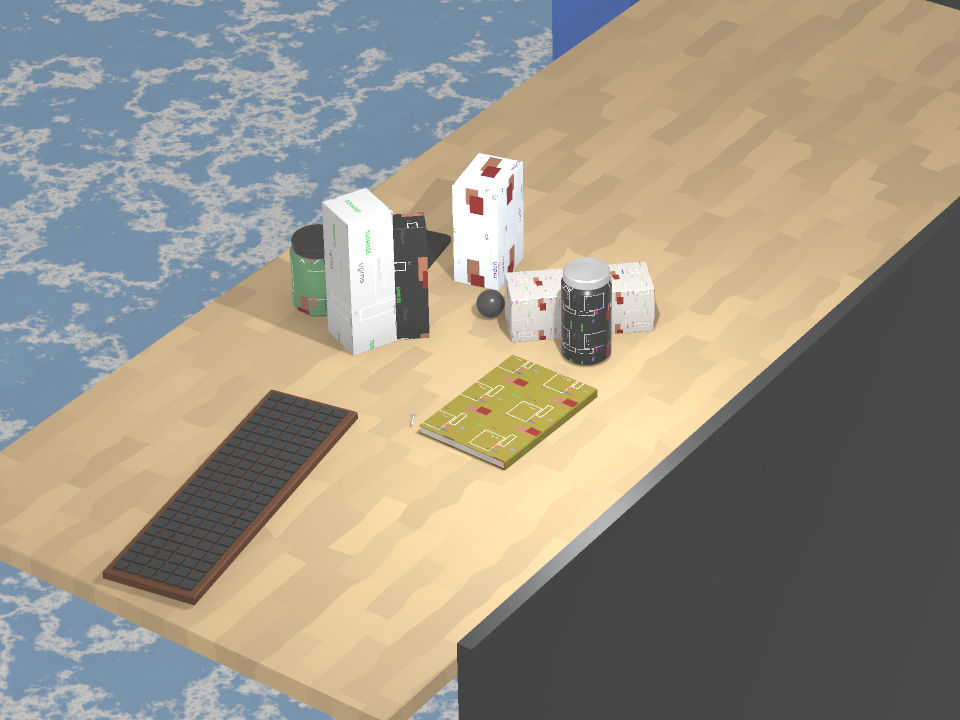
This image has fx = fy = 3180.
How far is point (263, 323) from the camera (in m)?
4.401
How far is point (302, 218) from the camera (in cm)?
639.8
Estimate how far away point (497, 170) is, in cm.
442.4
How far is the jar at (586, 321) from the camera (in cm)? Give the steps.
Real size ≈ 14.8 cm
Edge pixels: (586, 257), (586, 365)
Size in the image = 365 - 257 = 108 px
Distance from the camera = focal length × real size / size in the image = 3180 × 14.8 / 108 = 435.8 cm
